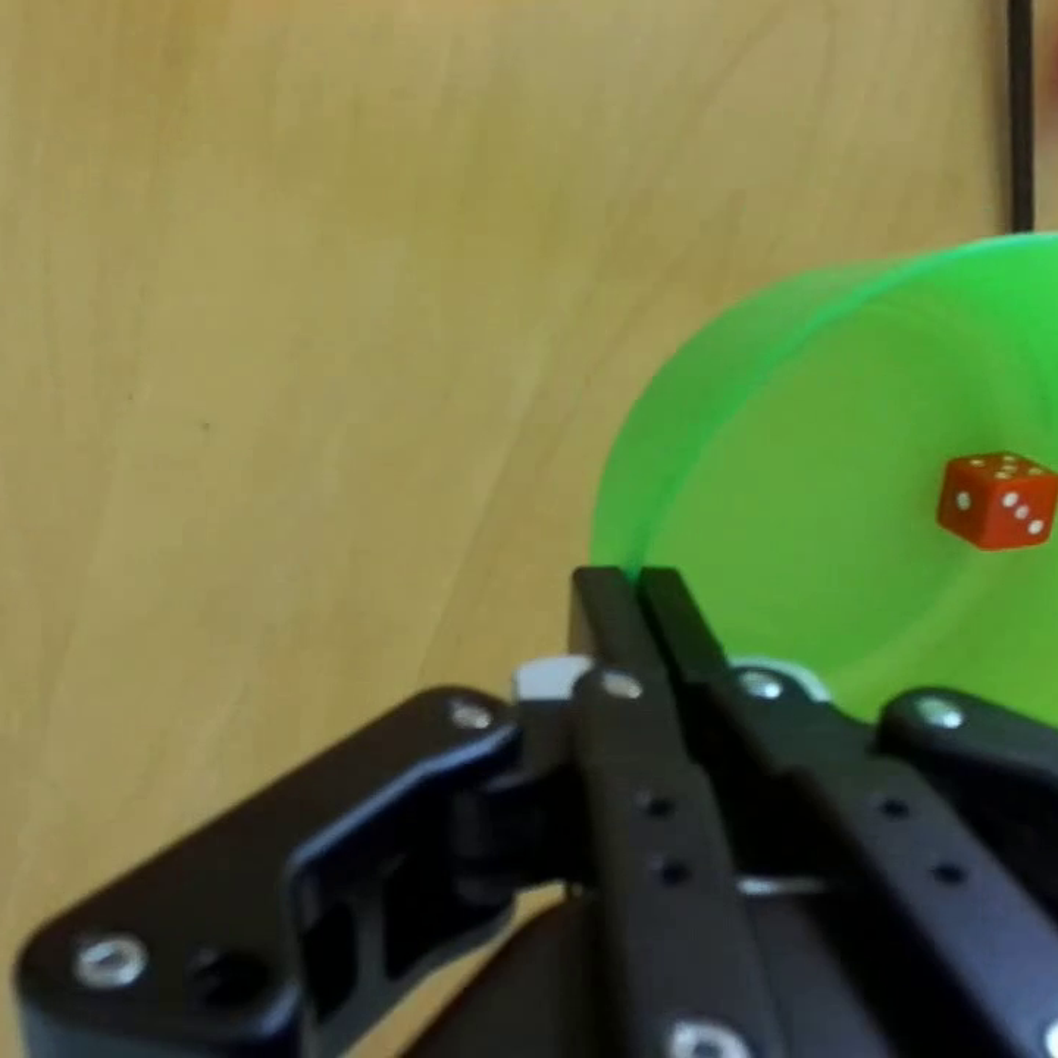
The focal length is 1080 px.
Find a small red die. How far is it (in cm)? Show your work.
Location: (998, 503)
Edges: (991, 549), (1006, 453)
Apparent span = √((1006 − 991)² + (549 − 453)²) = 97 px
True span ≈ 1.9 cm
Depth = focal length × true span / apparent span = 1080 × 1.9 / 97 = 21.2 cm
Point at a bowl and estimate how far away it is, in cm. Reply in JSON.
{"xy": [829, 485], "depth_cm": 21.8}
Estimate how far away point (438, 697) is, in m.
0.122
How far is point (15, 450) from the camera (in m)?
0.327
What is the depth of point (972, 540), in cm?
21.4
